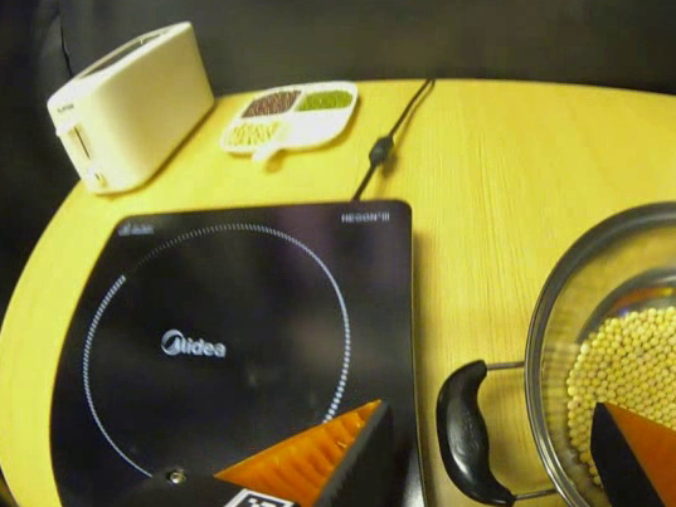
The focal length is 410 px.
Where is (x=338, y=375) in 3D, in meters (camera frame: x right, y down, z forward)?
(-0.004, 0.071, 0.203)

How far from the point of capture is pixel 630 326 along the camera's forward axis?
0.207 m

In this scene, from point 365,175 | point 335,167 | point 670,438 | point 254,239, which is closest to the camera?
point 670,438

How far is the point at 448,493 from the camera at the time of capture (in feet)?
0.607

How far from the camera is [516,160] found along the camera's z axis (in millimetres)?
357

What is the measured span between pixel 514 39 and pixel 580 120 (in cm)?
15.6

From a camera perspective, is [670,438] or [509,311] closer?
[670,438]

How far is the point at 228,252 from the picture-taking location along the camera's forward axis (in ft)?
0.925

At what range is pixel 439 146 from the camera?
391 mm

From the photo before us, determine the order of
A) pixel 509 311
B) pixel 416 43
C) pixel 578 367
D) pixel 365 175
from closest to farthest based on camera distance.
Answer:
pixel 578 367 < pixel 509 311 < pixel 365 175 < pixel 416 43

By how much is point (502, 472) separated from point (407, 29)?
0.534m

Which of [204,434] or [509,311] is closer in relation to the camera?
[204,434]

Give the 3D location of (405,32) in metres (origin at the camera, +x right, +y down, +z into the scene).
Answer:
(0.060, -0.321, 0.444)

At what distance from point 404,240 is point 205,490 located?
0.205 metres

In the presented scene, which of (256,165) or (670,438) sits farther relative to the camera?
(256,165)

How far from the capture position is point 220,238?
293mm

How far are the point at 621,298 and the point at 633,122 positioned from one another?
0.324 meters

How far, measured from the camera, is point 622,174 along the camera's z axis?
317mm

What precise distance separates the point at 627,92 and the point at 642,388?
486 mm

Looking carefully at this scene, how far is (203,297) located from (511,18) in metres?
0.481

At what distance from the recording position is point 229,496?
0.282 feet

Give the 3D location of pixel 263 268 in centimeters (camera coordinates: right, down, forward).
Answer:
(-5.0, 1.1, 26.5)

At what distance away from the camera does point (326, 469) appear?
0.110 m
